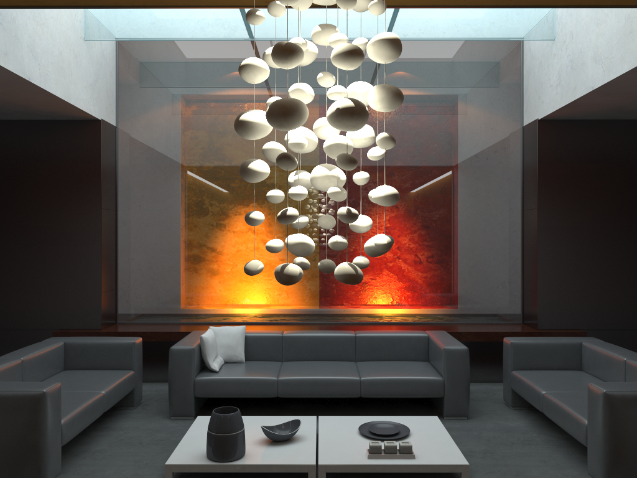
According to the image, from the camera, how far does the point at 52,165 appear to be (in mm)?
6295

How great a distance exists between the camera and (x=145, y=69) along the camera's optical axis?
6772 millimetres

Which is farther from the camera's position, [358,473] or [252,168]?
[358,473]

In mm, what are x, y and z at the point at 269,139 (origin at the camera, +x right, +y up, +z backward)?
(-607, 1225, -6769)

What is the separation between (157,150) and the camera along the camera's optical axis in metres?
6.77

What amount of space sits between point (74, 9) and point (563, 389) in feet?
19.3

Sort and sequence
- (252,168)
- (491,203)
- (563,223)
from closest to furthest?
(252,168) < (563,223) < (491,203)

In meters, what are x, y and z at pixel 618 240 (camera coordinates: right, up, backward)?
(3.41, -0.02, -6.28)

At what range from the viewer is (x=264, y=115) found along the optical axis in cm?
212

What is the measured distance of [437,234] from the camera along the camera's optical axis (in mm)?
6766

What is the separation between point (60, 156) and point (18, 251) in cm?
118

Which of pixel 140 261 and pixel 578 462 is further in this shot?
pixel 140 261

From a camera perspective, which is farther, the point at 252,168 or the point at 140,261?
the point at 140,261

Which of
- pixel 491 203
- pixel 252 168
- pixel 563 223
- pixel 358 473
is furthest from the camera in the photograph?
pixel 491 203

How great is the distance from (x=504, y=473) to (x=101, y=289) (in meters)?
4.61

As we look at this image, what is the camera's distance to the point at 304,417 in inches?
181

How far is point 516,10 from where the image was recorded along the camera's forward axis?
5840 mm

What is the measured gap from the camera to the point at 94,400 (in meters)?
4.34

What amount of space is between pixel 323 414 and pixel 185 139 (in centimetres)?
369

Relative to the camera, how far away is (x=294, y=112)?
1.92 meters

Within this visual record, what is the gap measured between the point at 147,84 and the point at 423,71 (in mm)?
3395

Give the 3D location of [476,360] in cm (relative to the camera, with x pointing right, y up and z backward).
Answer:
(181, -138, -630)

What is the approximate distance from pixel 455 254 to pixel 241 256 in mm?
2618
